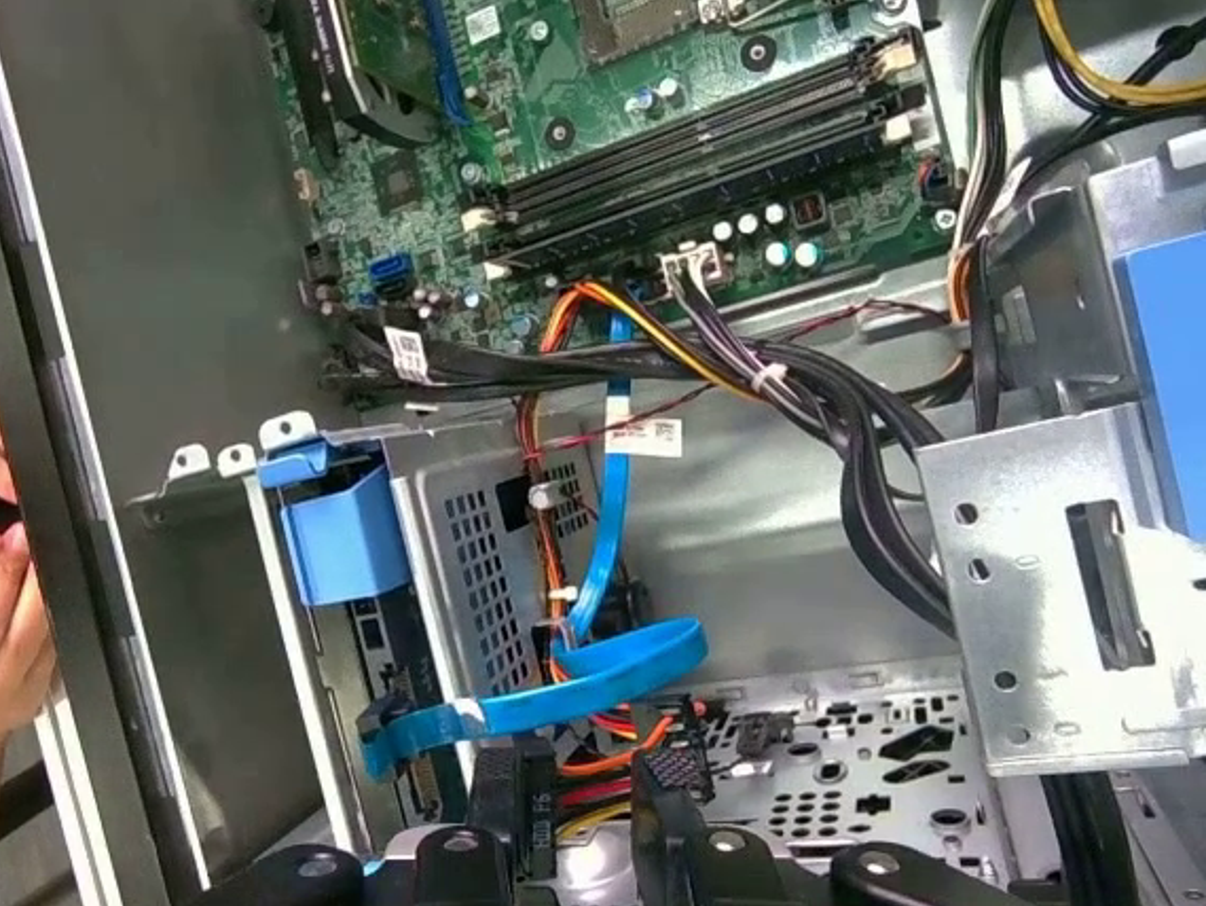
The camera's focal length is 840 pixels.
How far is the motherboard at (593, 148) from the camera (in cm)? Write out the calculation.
Real span ≈ 25.6 cm
Opposite edges: (293, 148), (944, 148)
Span in pixels = 944 − 293 = 651 px
Depth = focal length × real span ÷ span in pixels = 840 × 25.6 ÷ 651 = 33.0 cm
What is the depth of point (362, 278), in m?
0.358
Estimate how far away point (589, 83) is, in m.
0.310
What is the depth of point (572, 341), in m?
0.312
